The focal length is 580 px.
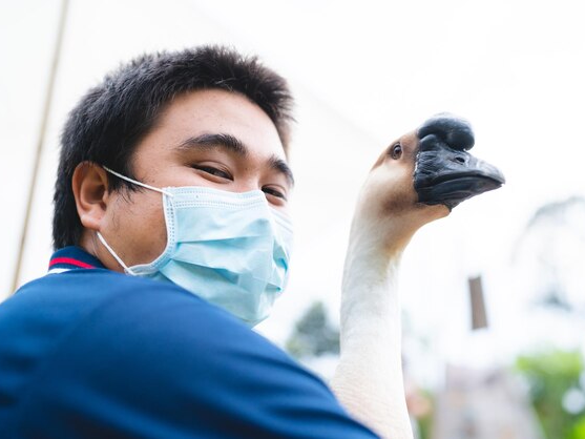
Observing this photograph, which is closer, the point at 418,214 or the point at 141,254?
the point at 141,254

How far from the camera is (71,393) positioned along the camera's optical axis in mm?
564

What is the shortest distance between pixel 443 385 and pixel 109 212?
622 cm

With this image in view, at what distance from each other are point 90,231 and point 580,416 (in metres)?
16.8

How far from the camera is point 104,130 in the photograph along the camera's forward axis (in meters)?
1.19

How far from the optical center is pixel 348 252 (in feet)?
4.48

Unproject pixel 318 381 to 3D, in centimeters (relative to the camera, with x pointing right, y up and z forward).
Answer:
(3, -18, 64)

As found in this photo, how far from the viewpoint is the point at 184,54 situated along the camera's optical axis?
1334 mm

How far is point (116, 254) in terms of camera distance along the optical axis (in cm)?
106

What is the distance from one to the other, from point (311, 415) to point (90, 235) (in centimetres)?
72

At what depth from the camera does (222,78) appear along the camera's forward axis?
129 centimetres

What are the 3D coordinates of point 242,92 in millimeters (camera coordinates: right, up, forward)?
(-113, 284, 1308)

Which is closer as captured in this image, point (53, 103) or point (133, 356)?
point (133, 356)

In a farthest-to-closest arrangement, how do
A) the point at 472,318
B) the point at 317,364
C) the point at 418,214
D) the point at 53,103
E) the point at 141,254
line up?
the point at 317,364
the point at 472,318
the point at 53,103
the point at 418,214
the point at 141,254

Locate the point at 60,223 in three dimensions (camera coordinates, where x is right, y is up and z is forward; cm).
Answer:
(-49, -1, 123)

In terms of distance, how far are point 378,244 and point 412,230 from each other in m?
0.08

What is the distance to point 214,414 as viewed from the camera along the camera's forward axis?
0.54m

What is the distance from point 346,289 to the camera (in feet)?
4.23

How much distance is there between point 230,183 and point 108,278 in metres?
0.47

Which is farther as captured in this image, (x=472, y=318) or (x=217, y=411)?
(x=472, y=318)

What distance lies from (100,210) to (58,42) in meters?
1.16

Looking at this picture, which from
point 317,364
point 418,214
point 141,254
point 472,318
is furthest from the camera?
point 317,364

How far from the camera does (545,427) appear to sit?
15402mm
